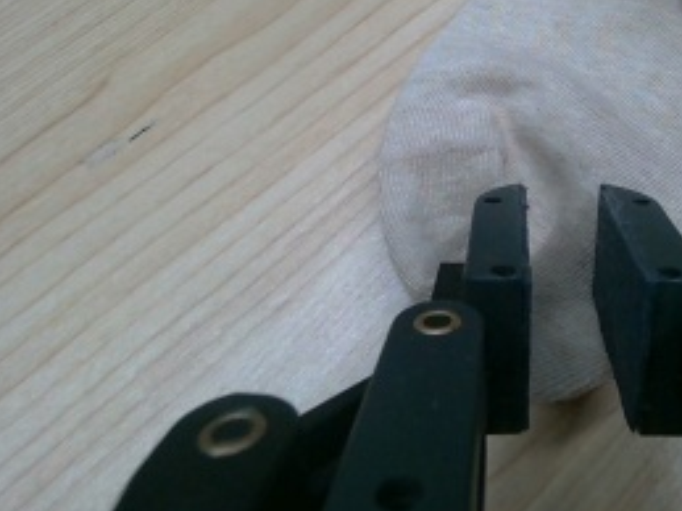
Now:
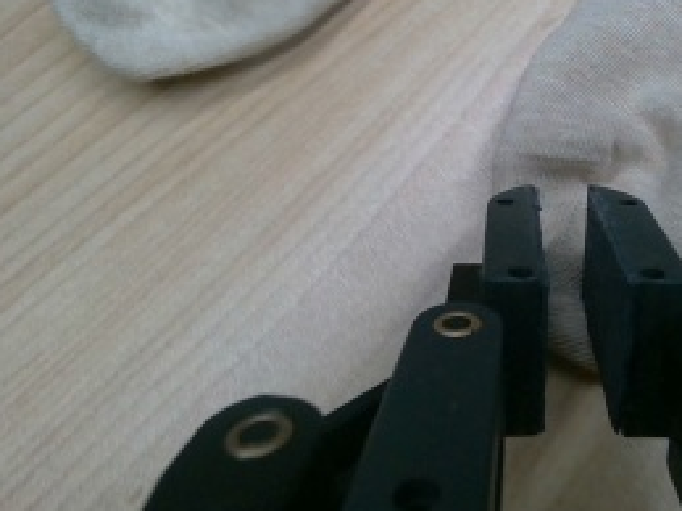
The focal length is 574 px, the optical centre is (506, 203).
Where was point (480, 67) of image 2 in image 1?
hidden
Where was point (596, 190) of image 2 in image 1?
on the gripper
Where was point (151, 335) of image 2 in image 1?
out of view
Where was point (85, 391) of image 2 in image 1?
out of view
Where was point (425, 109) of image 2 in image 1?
hidden
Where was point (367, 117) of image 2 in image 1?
hidden
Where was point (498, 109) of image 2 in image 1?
hidden
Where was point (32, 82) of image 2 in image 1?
out of view
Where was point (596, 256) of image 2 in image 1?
on the gripper
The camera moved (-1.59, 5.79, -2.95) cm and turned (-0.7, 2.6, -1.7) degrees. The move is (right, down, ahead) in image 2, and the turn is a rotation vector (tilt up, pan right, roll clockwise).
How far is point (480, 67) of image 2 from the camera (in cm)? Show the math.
Match in image 1: hidden, so can't triangulate
Depth ≈ 14.0 cm
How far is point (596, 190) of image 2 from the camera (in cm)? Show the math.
Match in image 1: it moves with the camera, so can't triangulate
Depth ≈ 10.0 cm
